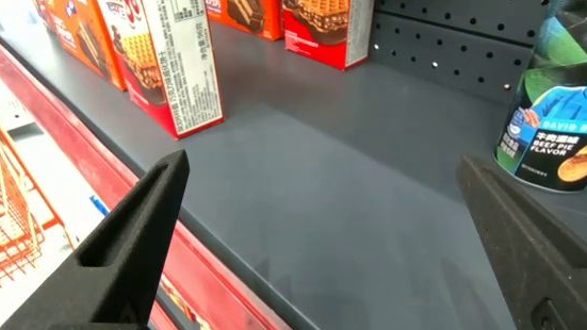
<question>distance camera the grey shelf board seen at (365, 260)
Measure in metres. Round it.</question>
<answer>0.22 m.</answer>
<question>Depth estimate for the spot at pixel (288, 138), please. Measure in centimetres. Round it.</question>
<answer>32 cm.</answer>
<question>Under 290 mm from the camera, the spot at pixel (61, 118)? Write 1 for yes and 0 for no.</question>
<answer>0</answer>
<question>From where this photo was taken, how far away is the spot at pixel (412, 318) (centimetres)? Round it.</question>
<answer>19 cm.</answer>
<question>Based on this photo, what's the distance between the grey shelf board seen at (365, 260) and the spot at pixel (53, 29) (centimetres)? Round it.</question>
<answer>55 cm.</answer>
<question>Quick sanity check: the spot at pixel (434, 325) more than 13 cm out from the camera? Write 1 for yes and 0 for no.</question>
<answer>1</answer>
